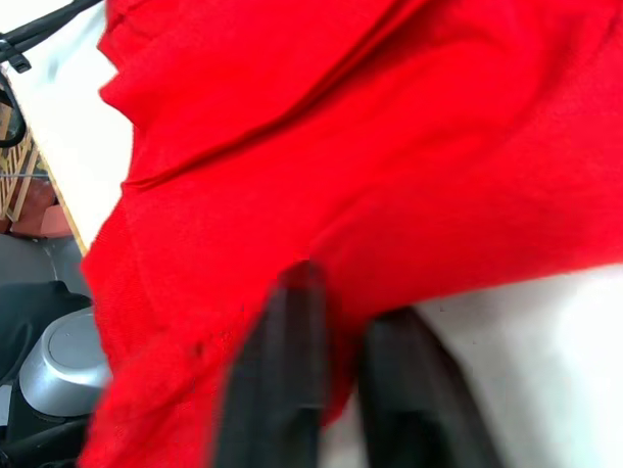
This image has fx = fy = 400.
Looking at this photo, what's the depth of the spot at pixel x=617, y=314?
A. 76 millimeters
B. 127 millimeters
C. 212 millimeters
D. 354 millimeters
A.
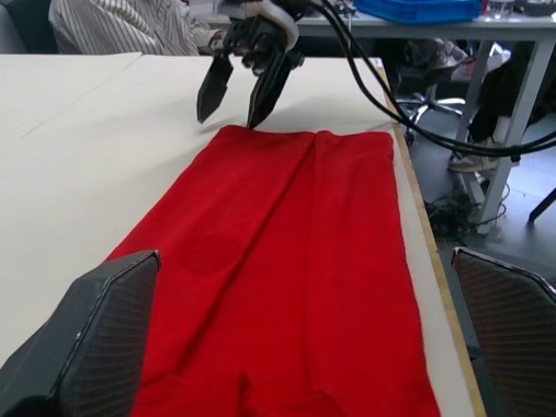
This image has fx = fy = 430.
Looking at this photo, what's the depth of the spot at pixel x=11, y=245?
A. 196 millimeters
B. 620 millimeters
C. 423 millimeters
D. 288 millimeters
D.
